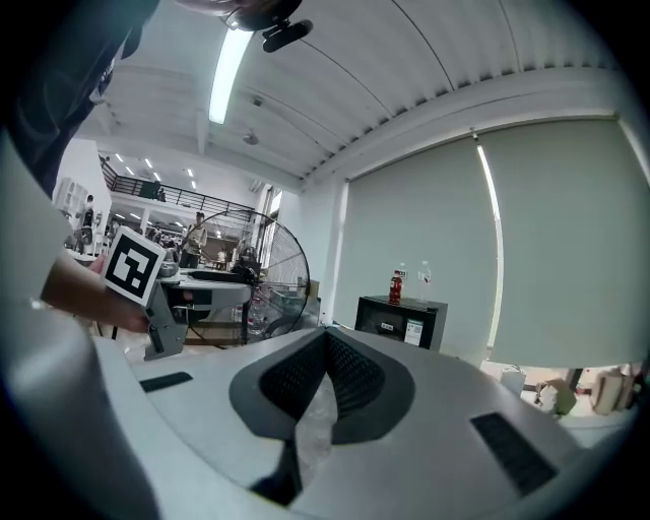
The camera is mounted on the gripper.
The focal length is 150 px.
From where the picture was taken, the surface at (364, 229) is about 6.3 feet away.
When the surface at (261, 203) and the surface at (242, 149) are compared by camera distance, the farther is the surface at (261, 203).
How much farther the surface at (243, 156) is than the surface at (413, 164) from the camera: 2.8 feet.
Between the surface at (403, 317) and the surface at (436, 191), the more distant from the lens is the surface at (436, 191).
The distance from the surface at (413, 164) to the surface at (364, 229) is 3.2 feet.
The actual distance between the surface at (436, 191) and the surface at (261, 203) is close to 24.8 feet.
